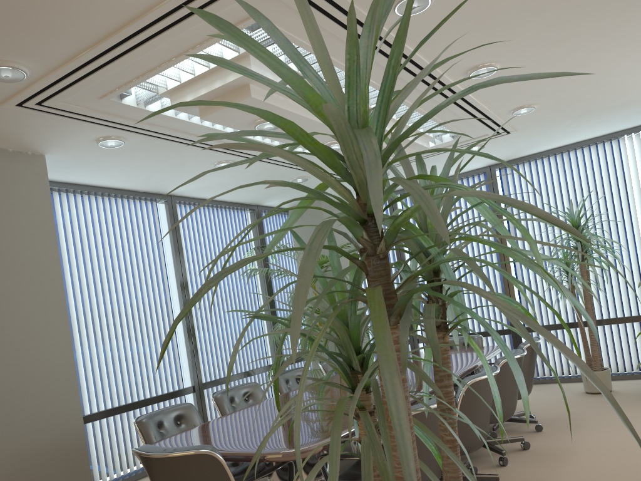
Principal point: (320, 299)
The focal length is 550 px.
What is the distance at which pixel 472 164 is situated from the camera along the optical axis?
24.1 feet

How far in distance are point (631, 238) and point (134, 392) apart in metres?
6.15

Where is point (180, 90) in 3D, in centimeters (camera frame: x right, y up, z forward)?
(-93, 139, 368)

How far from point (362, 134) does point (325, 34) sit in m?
2.79

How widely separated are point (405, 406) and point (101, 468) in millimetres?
5439

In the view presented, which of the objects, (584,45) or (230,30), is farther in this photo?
(584,45)

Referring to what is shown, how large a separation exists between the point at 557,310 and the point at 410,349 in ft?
7.09

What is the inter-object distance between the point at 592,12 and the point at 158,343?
5.03 meters

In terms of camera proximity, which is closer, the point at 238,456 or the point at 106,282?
the point at 238,456

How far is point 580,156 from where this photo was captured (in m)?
7.07

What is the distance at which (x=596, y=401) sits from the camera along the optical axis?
603cm

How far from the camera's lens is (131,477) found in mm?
5567

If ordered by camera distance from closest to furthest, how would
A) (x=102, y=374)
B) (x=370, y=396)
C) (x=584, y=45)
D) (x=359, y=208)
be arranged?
(x=359, y=208), (x=370, y=396), (x=584, y=45), (x=102, y=374)

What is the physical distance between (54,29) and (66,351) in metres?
2.56

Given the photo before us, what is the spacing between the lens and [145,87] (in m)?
3.63

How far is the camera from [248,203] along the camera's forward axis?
765 centimetres

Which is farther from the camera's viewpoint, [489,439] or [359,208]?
[489,439]

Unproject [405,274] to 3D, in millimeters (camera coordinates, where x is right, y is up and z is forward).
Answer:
(180, 52, 1165)

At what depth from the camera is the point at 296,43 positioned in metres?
3.28

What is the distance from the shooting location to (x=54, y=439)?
429 cm

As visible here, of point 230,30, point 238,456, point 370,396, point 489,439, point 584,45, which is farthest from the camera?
point 489,439

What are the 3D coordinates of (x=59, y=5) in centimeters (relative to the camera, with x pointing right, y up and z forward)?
(-122, 137, 258)

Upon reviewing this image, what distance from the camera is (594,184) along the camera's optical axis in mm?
7049
